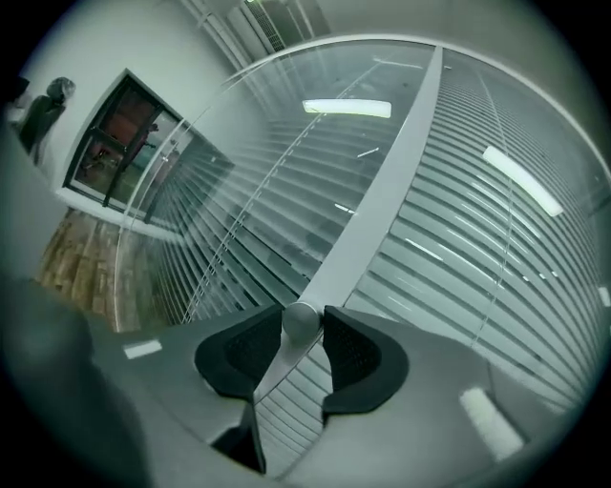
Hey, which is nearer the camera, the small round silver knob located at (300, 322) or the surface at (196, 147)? the small round silver knob located at (300, 322)
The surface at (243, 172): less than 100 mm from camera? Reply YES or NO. NO
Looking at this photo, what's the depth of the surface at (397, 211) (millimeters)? 107 mm
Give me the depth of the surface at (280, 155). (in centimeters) 22 cm
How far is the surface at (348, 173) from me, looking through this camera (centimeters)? 17 cm
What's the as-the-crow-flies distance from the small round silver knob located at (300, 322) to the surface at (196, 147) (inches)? 27 in
